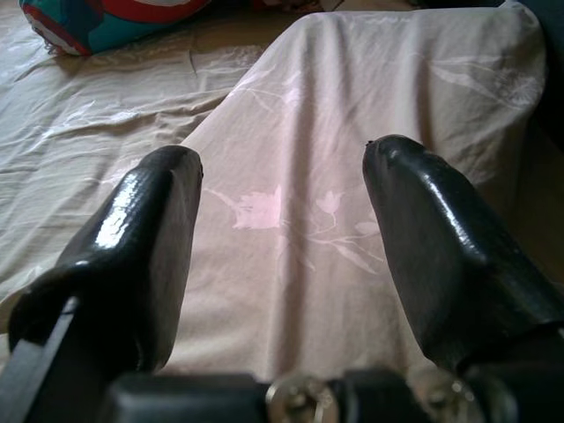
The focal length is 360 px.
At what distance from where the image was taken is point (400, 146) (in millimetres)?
81

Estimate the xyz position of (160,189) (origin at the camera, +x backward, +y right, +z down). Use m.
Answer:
(-0.066, -0.023, -0.004)

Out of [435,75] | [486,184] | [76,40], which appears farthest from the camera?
[76,40]

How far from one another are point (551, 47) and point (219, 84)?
0.503 metres

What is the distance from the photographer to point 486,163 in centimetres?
31.5

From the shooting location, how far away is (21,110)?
711mm

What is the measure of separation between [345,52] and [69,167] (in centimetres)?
47.8

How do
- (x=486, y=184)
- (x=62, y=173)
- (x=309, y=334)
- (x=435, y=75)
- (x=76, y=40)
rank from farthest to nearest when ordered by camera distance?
(x=76, y=40) → (x=62, y=173) → (x=435, y=75) → (x=486, y=184) → (x=309, y=334)

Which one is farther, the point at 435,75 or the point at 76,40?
the point at 76,40

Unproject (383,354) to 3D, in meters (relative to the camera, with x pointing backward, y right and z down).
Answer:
(-0.217, 0.062, 0.090)

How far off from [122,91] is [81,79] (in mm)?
128

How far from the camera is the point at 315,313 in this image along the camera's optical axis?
0.239 metres

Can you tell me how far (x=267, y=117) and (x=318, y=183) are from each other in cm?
13.7

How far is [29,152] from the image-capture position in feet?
2.047

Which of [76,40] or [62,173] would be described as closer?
[62,173]

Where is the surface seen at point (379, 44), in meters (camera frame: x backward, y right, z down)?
(-0.461, 0.125, -0.217)

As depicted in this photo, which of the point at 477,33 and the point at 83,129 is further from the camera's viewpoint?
the point at 83,129

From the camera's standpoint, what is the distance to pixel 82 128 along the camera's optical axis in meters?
0.644

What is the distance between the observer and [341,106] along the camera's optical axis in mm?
390

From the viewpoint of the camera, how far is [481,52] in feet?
1.295

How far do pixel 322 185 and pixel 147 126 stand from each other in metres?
0.424

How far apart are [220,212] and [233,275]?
2.89 inches

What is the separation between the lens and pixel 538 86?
380 millimetres
